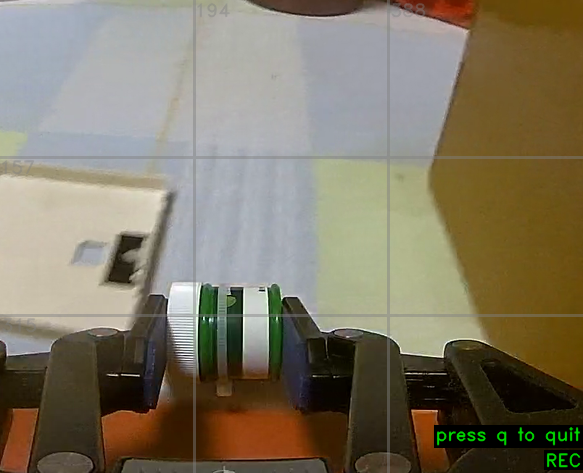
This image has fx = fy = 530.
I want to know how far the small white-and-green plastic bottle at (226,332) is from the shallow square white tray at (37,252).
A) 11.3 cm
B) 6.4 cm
A
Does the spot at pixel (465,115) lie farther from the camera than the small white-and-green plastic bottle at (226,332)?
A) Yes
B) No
A
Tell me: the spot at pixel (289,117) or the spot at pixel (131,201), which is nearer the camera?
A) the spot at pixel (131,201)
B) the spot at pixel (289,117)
A
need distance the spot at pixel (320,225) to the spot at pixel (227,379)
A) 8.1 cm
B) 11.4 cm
B
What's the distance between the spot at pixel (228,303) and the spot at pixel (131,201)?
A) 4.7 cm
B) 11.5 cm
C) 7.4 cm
B
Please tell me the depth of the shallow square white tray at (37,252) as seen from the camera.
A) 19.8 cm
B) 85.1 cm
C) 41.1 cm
A
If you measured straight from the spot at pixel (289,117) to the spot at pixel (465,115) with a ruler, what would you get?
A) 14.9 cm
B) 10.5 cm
B
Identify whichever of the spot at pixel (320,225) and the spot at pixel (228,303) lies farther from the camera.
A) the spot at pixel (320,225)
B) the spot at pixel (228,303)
A
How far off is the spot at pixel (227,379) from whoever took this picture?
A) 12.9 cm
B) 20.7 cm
A
